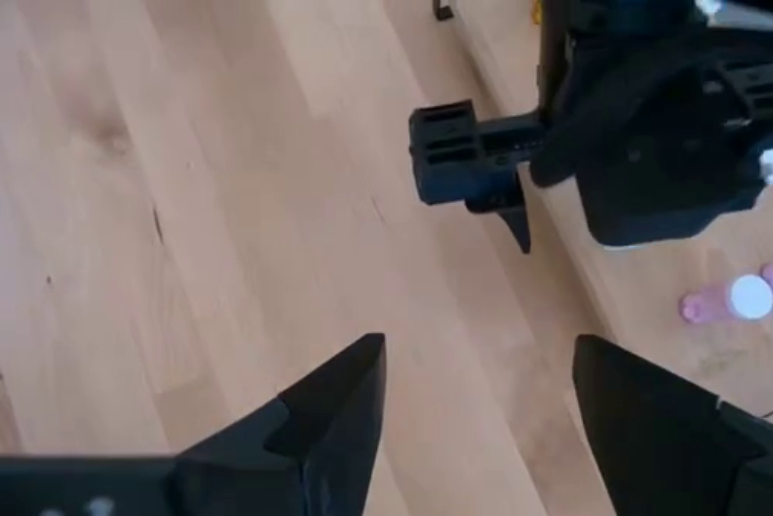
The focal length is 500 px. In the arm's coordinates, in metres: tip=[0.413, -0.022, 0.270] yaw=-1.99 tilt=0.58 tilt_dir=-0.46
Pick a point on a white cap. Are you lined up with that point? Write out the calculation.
White cap: pixel (750, 292)
Going straight down, the gripper lands at: (435, 373)
Offset right in the image ≈ 0.184 m
Offset up in the image ≈ 0.046 m
Image right, in the arm's axes = (cos(yaw), sin(yaw)) = (cos(-1.99), sin(-1.99)) = (-0.407, -0.913)
Image up, in the arm's axes = (-sin(yaw), cos(yaw)) = (0.913, -0.407)
Move = offset right × image right + offset up × image up = 0.184 × (-0.407, -0.913) + 0.046 × (0.913, -0.407) = (-0.033, -0.187) m
Target = tip + move = (0.413, -0.022) + (-0.033, -0.187) = (0.380, -0.209) m
Length of the move = √((-0.033)² + (-0.187)²) = 0.190 m
Lined up (within 0.02 m)? 0.190 ≥ 0.02, so no
